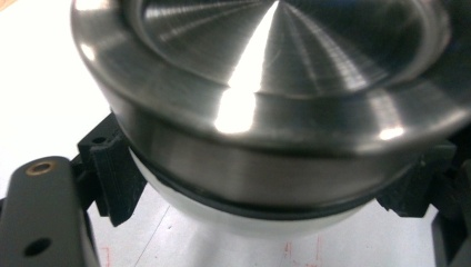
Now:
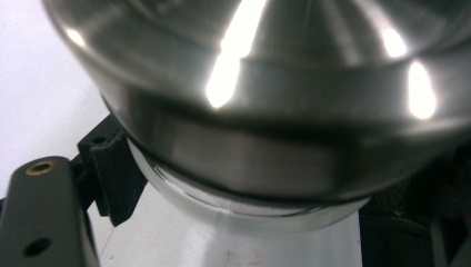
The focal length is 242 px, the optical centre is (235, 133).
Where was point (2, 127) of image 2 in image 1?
[84, 85]
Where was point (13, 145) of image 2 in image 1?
[92, 103]
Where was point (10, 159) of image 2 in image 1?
[88, 116]
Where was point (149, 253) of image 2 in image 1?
[205, 230]
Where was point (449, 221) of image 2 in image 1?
on the gripper
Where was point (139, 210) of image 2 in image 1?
hidden
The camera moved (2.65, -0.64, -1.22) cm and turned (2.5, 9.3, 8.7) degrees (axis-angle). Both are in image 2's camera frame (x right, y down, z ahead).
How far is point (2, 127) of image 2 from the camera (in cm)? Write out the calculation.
Match in image 1: (84, 85)
Lens distortion: small
Corrected for the turn = (84, 85) rotated by (-2.5, -9.3, -8.7) degrees = (18, 120)
Disparity in x = 18 - 2 = 16 px
Pixels from centre = 18 - 235 = -217 px
Depth = (focal length × move right - pixels from centre × move ahead) / disparity = (242 × 2.65 - (-217) × (-1.22)) / 16 = (641.3 - 264.74) / 16 = 376.56 / 16 = 23.5 cm
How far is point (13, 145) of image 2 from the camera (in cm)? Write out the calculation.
Match in image 1: (92, 103)
Lens distortion: small
Corrected for the turn = (92, 103) rotated by (-2.5, -9.3, -8.7) degrees = (31, 138)
Disparity in x = 31 - 13 = 18 px
Pixels from centre = 31 - 235 = -204 px
Depth = (focal length × move right - pixels from centre × move ahead) / disparity = (242 × 2.65 - (-204) × (-1.22)) / 18 = (641.3 - 248.88) / 18 = 392.42 / 18 = 21.8 cm
